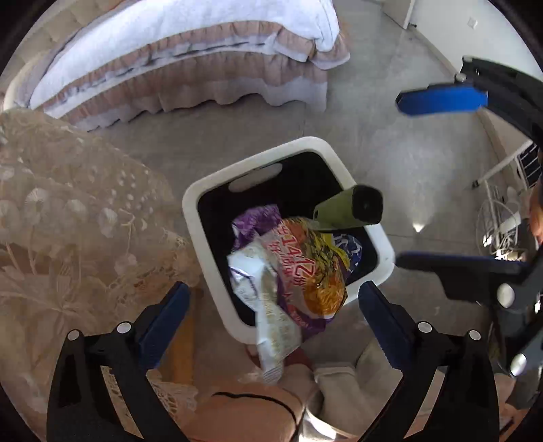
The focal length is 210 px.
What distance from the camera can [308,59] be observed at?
40.0 cm

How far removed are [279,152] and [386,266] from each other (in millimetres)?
188

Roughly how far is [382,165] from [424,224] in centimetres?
22.3

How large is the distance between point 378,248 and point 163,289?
0.248 m

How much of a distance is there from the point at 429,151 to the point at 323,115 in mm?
417

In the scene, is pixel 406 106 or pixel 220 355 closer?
pixel 406 106

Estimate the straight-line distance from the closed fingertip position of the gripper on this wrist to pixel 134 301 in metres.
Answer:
0.152

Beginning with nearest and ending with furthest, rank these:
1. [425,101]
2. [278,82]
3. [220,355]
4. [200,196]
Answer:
[425,101] → [200,196] → [220,355] → [278,82]

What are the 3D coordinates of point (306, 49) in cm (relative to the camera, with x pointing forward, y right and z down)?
(33.6, 7.6, -39.7)

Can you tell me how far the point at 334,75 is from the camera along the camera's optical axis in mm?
689

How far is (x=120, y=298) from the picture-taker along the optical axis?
0.146 meters

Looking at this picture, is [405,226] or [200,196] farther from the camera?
[405,226]

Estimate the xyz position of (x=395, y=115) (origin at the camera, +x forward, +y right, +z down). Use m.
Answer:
(0.618, 0.471, -0.433)

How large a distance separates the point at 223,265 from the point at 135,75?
0.730m

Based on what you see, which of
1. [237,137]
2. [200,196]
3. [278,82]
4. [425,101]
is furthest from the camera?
[237,137]

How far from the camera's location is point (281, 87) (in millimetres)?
525

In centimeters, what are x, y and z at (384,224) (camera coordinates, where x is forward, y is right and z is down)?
(51.1, 30.3, -0.8)

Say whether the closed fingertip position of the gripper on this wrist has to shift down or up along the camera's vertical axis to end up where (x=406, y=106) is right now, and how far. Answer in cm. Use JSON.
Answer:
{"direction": "up", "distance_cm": 10.2}

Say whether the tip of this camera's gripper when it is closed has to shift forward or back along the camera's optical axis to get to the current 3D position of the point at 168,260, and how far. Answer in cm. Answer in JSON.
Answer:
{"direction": "forward", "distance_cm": 6.8}

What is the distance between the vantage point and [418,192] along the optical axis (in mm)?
531

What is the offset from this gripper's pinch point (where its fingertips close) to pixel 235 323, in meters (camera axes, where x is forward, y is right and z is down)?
(0.066, -0.039, 0.063)

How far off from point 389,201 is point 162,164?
72.0 cm

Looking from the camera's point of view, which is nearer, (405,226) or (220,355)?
(220,355)

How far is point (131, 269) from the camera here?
15.3cm

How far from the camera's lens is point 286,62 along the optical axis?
1.398 ft

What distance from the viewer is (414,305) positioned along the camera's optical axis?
1.474 feet

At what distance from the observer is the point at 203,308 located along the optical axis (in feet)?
1.544
